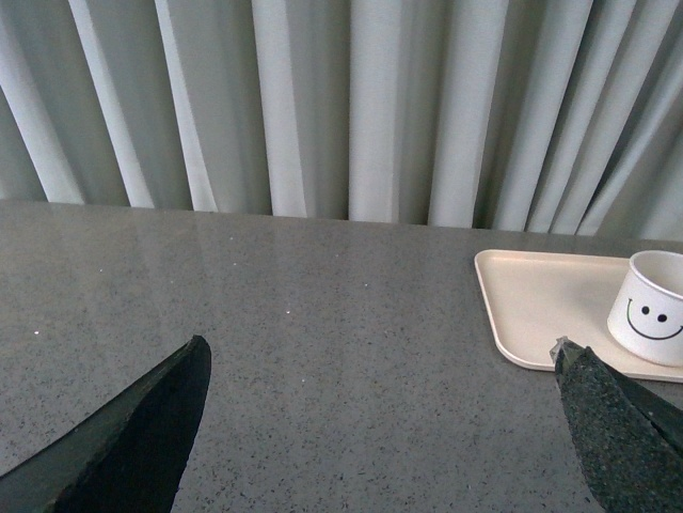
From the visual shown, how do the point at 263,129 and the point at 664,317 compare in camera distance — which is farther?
the point at 263,129

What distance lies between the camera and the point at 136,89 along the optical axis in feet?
2.067

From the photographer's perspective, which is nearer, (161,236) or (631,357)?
(631,357)

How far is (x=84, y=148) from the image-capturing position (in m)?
0.721

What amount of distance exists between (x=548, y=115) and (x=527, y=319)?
0.283 m

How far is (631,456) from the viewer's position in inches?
2.99

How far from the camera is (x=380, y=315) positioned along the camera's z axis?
0.492 m

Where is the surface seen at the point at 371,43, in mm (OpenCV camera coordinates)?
(40, -282, 544)

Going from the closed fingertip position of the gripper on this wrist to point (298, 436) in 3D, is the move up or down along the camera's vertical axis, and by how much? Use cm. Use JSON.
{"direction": "down", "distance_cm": 12.3}

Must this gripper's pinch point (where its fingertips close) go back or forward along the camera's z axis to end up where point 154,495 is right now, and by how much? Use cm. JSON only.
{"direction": "back", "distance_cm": 2.4}

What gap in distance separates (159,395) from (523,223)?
69.5 centimetres

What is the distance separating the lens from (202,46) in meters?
0.570

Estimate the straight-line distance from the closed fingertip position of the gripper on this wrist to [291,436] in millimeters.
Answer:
285

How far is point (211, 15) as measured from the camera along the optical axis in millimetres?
560

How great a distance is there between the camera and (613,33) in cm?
50.3

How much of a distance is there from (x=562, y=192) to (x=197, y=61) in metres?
0.562

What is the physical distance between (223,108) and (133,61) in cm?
13.9

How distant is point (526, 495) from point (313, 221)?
1.619 feet

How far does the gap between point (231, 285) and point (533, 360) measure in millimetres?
359

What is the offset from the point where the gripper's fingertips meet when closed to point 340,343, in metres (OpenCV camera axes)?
(-0.009, 0.063, 0.349)

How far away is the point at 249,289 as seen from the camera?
53.6 cm

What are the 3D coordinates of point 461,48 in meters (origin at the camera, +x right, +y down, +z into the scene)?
(0.155, -0.275, 0.543)

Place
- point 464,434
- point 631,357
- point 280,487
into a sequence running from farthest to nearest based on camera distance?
point 631,357, point 464,434, point 280,487

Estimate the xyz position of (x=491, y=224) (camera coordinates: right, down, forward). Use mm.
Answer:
(252, -64, 713)

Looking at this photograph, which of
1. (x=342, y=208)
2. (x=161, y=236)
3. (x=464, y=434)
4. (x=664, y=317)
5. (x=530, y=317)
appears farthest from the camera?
(x=342, y=208)

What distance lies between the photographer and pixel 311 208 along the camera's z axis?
28.04 inches

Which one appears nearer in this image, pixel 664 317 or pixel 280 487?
pixel 280 487
